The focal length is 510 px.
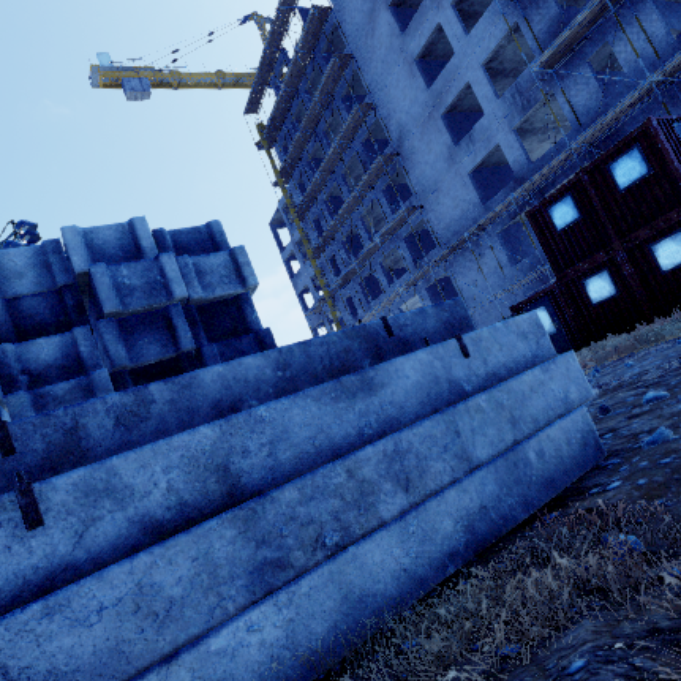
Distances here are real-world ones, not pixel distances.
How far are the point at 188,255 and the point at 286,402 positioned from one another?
2472 millimetres

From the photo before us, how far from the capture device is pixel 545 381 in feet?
11.0

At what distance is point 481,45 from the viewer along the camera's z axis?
25811mm

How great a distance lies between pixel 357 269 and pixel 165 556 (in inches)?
1491

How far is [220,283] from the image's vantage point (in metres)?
4.29

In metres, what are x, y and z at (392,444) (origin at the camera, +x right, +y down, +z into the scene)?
(0.28, 0.54, 2.64)

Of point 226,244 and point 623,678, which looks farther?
point 226,244

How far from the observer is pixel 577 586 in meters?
1.81

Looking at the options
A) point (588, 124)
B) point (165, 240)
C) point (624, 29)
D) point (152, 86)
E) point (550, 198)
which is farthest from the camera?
point (152, 86)

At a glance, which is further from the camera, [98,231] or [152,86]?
[152,86]

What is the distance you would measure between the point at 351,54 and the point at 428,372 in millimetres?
37745

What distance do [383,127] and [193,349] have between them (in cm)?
3427

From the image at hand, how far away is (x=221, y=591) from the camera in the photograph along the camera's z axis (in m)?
2.06

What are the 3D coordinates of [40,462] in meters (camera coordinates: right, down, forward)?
(-1.38, 0.57, 2.52)

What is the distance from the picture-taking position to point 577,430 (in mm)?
3306

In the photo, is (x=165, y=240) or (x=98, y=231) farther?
(x=165, y=240)

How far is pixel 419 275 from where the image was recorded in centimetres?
3399

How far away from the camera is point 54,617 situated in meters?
1.82

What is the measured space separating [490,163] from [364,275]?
14.9m

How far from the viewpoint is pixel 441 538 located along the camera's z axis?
258cm

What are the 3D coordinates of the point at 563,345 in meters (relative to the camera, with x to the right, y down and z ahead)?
(7.79, 0.16, 16.91)

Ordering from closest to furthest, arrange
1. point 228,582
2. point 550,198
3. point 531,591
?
point 531,591 → point 228,582 → point 550,198

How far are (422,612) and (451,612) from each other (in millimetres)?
134
